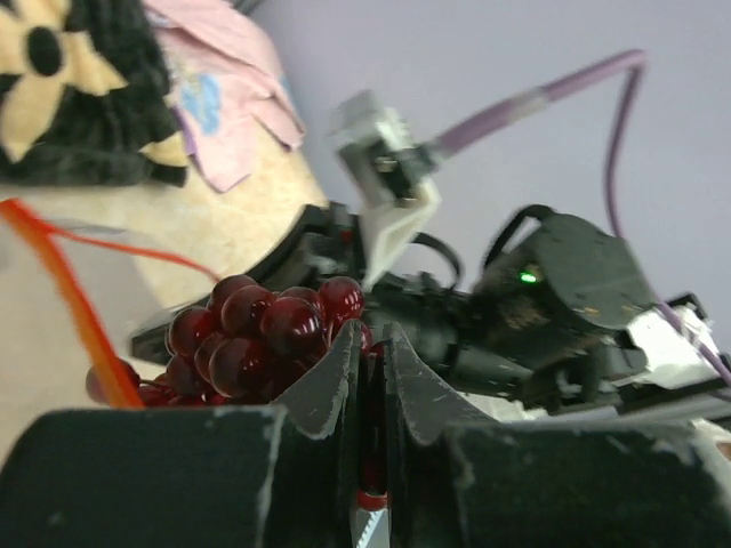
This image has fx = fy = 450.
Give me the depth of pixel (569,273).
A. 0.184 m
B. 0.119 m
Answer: A.
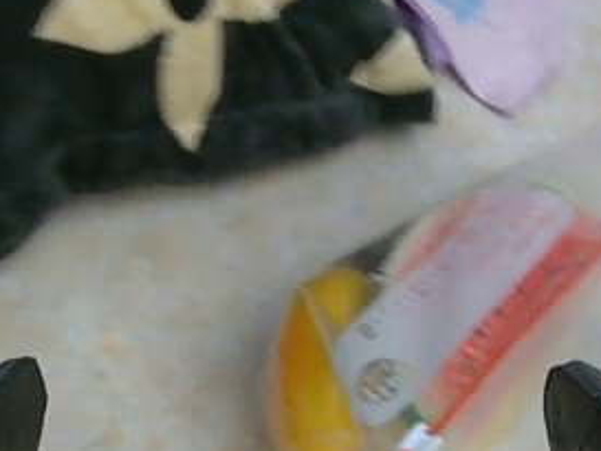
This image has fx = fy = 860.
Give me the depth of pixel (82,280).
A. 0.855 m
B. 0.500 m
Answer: B.
